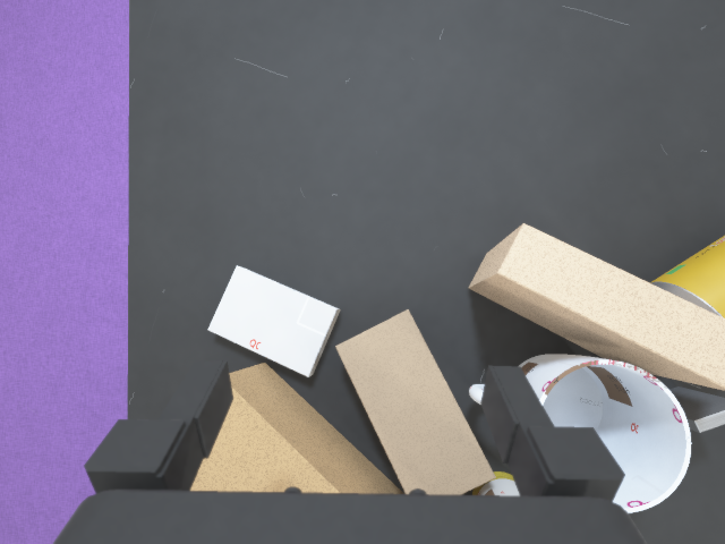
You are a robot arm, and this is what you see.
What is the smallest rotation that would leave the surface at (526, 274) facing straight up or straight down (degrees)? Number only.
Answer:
0
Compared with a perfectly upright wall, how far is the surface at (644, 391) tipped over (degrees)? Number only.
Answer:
2
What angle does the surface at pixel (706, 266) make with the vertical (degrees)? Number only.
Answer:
30
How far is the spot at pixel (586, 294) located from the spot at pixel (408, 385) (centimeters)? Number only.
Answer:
14.2
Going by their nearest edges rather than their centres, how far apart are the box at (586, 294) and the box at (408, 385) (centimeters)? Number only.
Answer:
5.8
